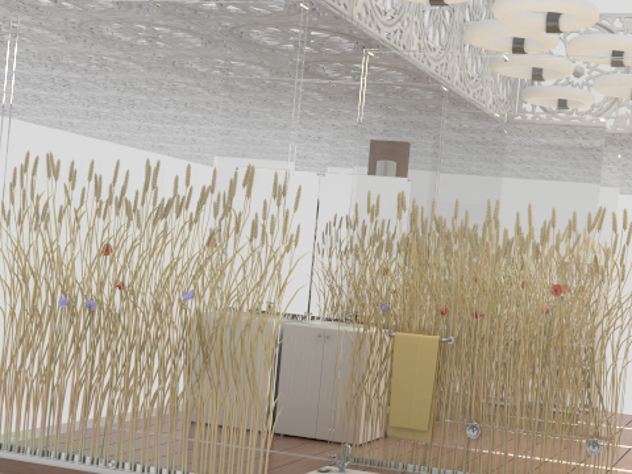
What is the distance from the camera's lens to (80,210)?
6641 millimetres

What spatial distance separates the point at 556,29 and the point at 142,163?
3.21 meters

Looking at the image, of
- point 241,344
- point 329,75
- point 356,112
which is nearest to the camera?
point 241,344

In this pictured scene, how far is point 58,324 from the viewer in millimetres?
6656

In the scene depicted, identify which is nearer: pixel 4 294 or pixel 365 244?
pixel 4 294

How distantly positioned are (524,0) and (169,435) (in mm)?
3573

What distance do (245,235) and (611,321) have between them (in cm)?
222

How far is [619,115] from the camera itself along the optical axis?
678 centimetres

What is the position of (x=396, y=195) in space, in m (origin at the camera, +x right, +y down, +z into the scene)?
(0.51, -0.26, 7.27)

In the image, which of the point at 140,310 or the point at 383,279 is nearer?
the point at 140,310

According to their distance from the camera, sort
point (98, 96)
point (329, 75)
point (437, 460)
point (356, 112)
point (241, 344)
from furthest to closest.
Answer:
point (329, 75)
point (356, 112)
point (437, 460)
point (98, 96)
point (241, 344)

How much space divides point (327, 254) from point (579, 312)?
2.46 m

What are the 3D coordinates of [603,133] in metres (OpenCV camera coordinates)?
(1.69, -0.61, 6.81)

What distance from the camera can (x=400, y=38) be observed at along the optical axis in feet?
28.0

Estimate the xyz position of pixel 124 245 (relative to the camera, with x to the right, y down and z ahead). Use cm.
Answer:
(-105, 5, 652)

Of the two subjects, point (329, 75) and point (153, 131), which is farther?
point (329, 75)

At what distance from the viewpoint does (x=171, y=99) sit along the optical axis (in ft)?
21.2

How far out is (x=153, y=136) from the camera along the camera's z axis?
6.49m

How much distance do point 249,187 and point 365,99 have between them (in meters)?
1.43

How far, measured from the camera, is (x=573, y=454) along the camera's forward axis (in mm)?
6772

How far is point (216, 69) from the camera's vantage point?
6372mm

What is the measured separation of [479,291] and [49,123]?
106 inches

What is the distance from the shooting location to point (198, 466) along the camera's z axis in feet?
20.6
